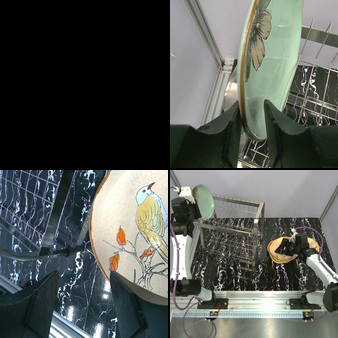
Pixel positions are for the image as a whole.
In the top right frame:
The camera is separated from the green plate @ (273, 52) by 16.4 cm.
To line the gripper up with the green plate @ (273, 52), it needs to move 2.2 cm to the right.
